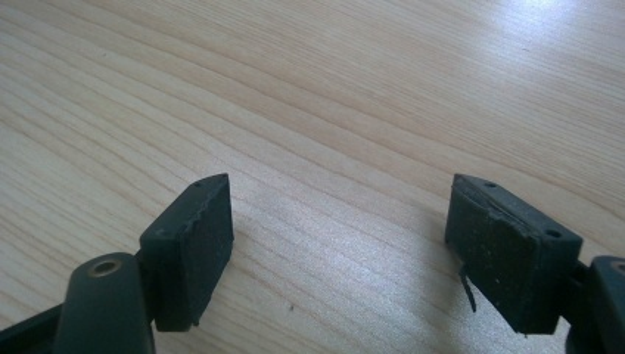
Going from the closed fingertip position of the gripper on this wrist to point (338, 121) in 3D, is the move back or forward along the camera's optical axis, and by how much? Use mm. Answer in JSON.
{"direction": "forward", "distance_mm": 18}

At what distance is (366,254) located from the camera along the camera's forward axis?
10.5 cm

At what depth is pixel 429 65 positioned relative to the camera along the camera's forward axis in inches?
5.76

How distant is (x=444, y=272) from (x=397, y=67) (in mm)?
92

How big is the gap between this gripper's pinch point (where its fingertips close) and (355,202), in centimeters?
0.7

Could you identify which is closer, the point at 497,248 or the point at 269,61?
the point at 497,248

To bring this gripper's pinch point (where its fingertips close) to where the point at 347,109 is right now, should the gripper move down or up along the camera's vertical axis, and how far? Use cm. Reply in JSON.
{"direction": "up", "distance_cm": 3.7}

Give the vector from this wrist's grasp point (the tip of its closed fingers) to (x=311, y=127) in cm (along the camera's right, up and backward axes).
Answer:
(-0.9, 2.8, -1.7)

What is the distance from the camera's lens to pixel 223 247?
84mm

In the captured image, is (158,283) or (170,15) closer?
(158,283)

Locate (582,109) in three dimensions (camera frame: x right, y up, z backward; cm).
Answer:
(11.4, 2.9, -13.3)

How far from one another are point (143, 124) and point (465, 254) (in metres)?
0.13

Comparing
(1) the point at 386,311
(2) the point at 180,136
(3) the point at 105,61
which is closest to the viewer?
(1) the point at 386,311

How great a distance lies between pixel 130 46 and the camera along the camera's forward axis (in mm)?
152

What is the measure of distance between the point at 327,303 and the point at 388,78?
0.322 ft

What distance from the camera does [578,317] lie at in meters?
0.06

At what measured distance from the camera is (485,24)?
16.0cm

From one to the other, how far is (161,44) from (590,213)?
191mm

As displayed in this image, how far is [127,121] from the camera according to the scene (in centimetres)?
13.1

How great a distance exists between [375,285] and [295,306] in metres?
0.03

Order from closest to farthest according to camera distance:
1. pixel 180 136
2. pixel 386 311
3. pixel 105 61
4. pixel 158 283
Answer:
pixel 158 283 < pixel 386 311 < pixel 180 136 < pixel 105 61

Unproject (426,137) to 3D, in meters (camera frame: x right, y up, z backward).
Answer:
(0.046, 0.016, -0.127)

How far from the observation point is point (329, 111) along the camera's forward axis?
13.3 centimetres

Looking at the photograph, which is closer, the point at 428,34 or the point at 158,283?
the point at 158,283

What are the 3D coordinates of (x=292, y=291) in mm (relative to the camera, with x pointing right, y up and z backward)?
(-6, -36, -100)

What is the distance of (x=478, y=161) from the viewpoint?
12.2 cm

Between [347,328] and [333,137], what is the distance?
0.225 feet
